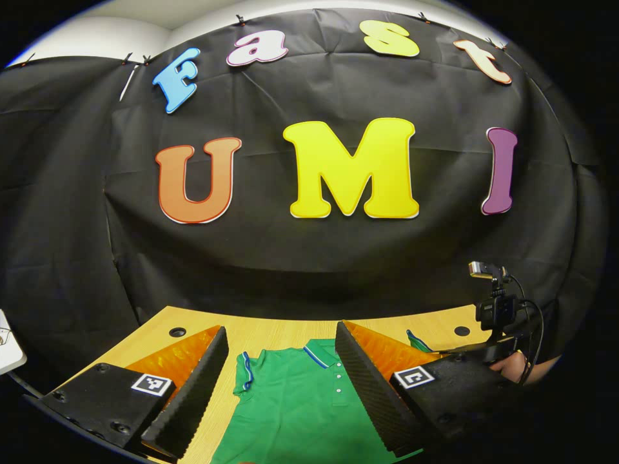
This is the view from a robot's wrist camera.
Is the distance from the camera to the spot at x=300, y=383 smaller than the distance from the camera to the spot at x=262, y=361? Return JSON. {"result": true}
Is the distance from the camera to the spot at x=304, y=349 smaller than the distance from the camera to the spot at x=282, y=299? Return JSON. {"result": true}
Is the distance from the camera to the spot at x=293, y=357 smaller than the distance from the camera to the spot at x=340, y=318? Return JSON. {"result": true}
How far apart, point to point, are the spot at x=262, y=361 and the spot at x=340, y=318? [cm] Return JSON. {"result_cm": 29}
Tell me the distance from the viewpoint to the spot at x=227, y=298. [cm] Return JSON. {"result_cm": 56}
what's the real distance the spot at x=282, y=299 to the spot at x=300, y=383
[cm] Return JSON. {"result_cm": 29}
